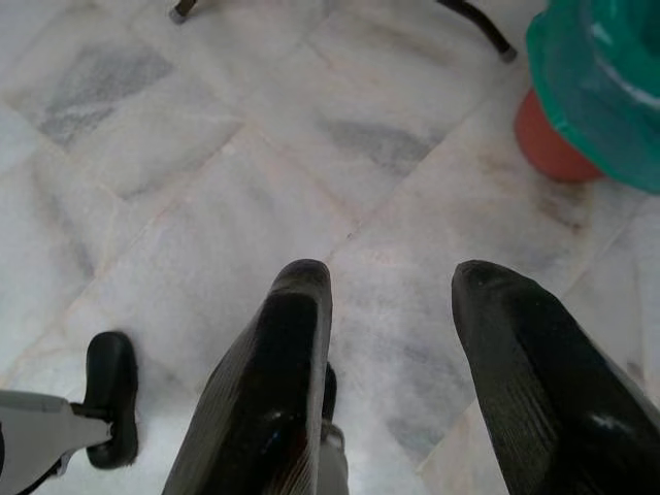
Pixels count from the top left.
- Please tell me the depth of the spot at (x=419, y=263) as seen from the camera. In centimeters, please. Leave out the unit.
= 66.9
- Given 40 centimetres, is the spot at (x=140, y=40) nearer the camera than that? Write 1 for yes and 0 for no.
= 0
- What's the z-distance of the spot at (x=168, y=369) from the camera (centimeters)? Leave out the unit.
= 63.8
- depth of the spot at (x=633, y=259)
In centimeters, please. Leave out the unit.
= 67.2
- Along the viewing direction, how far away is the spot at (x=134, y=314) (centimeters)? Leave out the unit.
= 65.5
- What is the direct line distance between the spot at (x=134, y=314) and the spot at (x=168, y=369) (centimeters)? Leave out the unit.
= 10.5
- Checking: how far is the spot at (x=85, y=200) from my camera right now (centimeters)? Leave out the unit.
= 69.6
